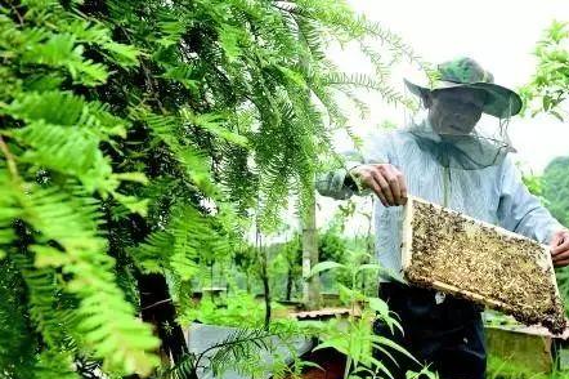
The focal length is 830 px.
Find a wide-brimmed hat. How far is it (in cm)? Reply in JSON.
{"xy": [475, 81], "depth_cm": 269.8}
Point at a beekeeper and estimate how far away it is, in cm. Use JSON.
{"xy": [456, 186], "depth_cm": 286.9}
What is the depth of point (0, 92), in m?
1.215
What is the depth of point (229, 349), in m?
1.655
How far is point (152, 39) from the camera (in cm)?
141.9
